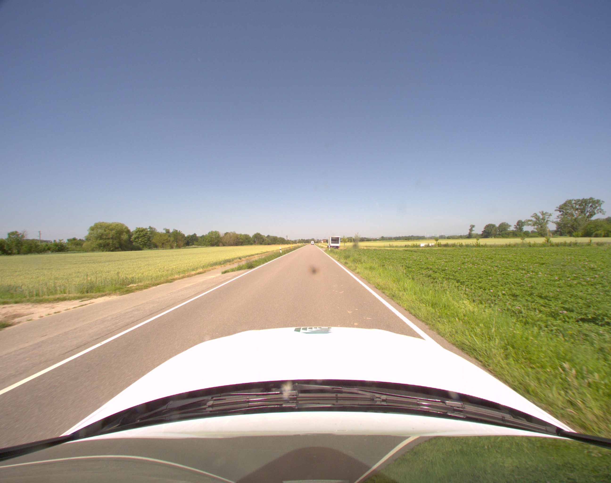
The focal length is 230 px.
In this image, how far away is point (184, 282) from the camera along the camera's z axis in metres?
11.8

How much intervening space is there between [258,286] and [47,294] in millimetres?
9414

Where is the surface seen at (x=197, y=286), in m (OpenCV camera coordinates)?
(-4.72, 1.91, 9.59)

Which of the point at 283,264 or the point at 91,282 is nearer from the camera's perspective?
the point at 91,282

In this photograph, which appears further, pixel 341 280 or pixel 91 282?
pixel 91 282

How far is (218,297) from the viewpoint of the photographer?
6852 millimetres

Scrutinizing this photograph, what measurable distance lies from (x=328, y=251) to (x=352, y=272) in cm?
1952

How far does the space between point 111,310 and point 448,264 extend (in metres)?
16.6

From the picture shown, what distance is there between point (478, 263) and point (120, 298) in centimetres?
1930

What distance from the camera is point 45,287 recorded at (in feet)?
32.5

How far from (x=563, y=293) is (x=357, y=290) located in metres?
5.79

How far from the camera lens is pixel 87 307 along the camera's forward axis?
7590 millimetres

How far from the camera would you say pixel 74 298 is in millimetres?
9102

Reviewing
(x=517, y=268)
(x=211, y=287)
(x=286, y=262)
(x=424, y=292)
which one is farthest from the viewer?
(x=286, y=262)

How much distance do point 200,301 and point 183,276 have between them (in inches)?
363

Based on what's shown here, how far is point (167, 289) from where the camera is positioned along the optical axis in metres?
10.0

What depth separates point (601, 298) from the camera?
20.1ft

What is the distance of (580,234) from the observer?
51.0 meters

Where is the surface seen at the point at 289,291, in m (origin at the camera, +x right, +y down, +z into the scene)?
(-0.61, 1.55, 6.99)

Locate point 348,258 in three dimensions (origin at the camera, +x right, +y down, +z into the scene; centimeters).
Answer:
(291, 137, 1726)

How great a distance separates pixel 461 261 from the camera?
16.4m

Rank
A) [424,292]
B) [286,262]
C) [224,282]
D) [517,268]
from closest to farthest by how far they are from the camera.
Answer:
[424,292] → [224,282] → [517,268] → [286,262]

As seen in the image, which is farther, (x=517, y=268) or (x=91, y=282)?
(x=517, y=268)
